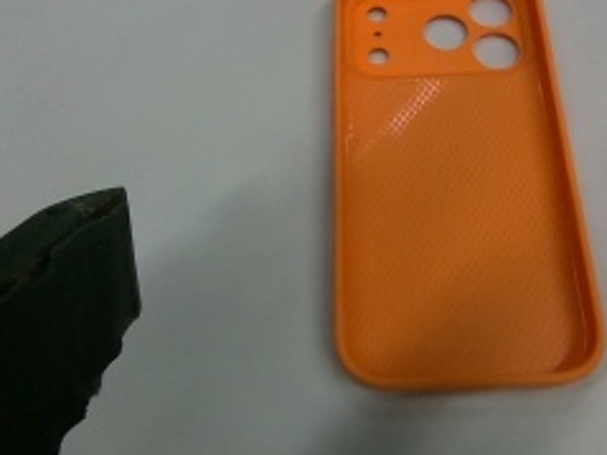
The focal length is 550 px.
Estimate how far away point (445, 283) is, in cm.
16.9
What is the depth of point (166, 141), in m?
0.198
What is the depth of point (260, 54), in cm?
21.2
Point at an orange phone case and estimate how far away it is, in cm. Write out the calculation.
Pixel: (468, 311)
Opposite edges: (336, 175), (573, 172)
Span in the image = √((573 - 336)² + (175 - 172)²) = 237 px
Physical span ≈ 7.6 cm
Distance from the camera = focal length · physical span / span in the image = 550 · 7.6 / 237 = 17.6 cm
